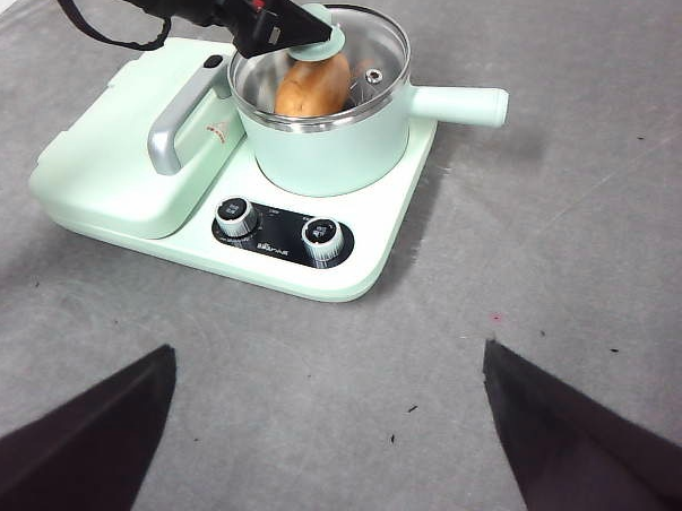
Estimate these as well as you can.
If the end effector should aim straight at the orange-brown potato at (311, 87), what in-plane move is needed?
Options: 2 cm left / 3 cm down | 2 cm left / 3 cm up
2 cm left / 3 cm up
Determine if the end effector, advanced 50 cm along its pointing direction, would still be short of the orange-brown potato at (311, 87).
Options: No | Yes
No
